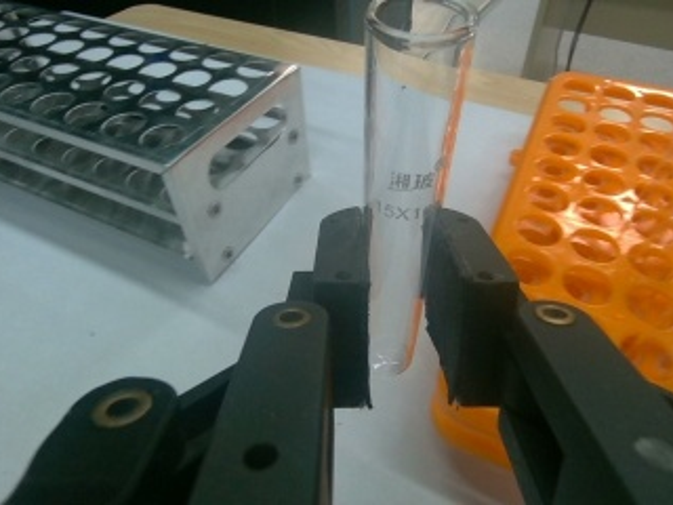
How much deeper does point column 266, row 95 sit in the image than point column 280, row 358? 6.5 inches
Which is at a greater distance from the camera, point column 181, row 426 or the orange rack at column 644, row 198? the orange rack at column 644, row 198
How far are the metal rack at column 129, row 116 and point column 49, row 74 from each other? 2.7 inches
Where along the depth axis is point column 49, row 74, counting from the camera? 9.7 inches
